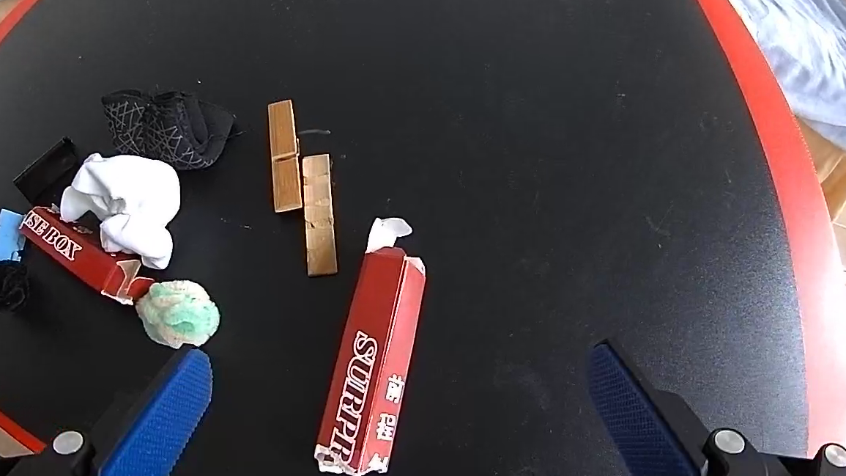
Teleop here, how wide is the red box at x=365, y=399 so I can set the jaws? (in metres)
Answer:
0.025 m
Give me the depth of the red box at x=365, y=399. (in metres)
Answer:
0.139 m
